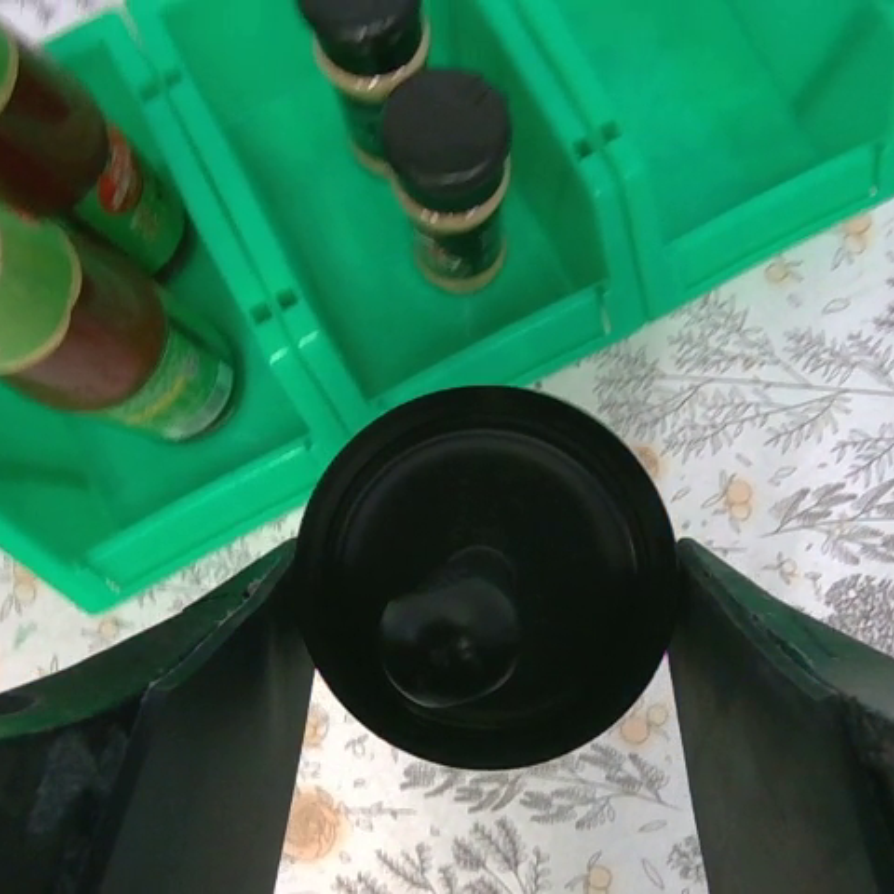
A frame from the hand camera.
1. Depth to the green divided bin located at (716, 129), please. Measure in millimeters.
The camera is 352mm from the green divided bin located at (716, 129).
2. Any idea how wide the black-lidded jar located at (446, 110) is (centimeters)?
I'd put it at 3.8cm.
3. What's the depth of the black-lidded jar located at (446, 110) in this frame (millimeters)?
The black-lidded jar located at (446, 110) sits about 242mm away.
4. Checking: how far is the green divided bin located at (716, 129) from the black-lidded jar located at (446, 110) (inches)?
It's about 6.4in.
